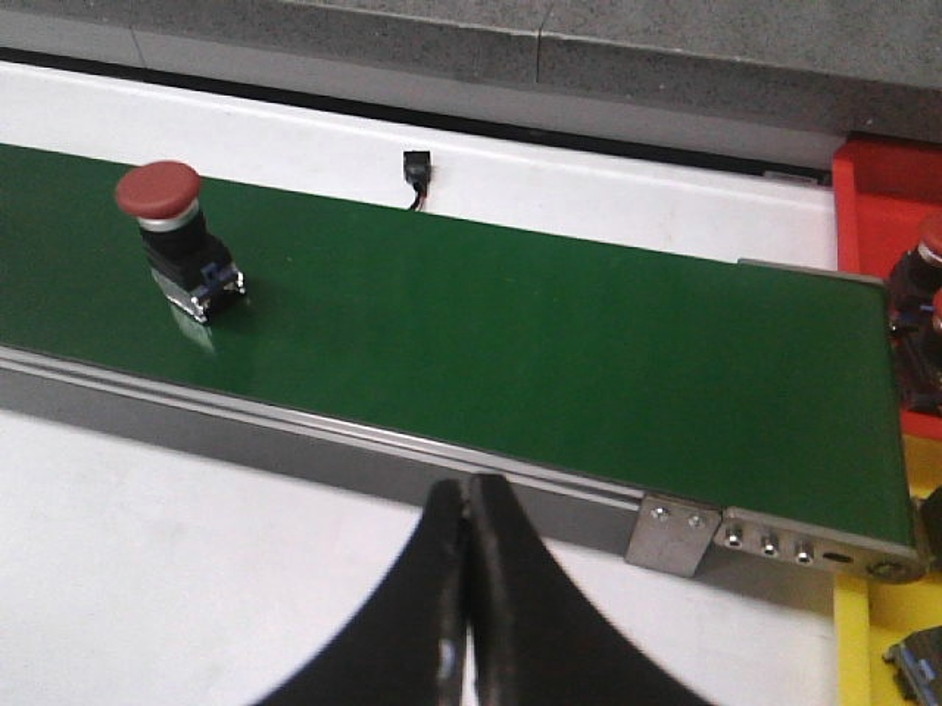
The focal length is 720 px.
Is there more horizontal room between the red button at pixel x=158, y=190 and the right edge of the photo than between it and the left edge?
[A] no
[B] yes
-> [B] yes
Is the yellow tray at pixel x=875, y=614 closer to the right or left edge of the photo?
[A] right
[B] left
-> [A] right
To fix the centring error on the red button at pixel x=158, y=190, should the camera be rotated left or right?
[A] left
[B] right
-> [A] left
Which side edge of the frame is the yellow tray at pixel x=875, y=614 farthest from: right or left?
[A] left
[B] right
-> [A] left
